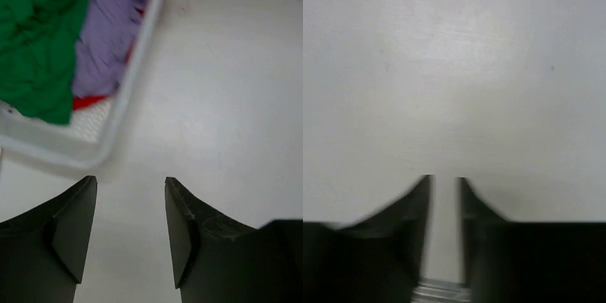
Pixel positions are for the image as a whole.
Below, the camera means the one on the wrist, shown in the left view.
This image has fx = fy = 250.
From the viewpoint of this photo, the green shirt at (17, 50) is 39.0 cm away.
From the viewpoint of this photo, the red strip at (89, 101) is 42.1 cm away.
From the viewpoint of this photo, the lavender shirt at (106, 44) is 41.4 cm away.
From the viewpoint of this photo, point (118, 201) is 41.6 cm away.
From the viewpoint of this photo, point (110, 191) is 41.7 cm away.
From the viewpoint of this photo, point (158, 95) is 42.8 cm away.
